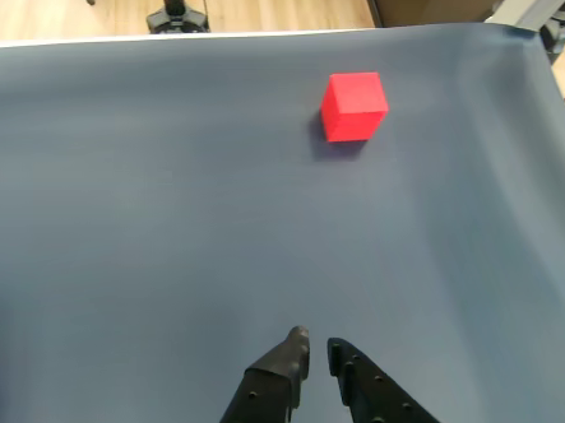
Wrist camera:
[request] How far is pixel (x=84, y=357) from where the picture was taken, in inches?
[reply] 8.3 in
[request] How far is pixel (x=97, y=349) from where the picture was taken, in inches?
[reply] 8.4 in
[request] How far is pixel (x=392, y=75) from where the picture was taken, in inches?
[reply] 12.0 in
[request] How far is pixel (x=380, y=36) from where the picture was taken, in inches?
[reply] 12.5 in
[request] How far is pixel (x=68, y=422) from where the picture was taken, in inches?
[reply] 7.8 in
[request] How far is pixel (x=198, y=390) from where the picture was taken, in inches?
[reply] 8.4 in
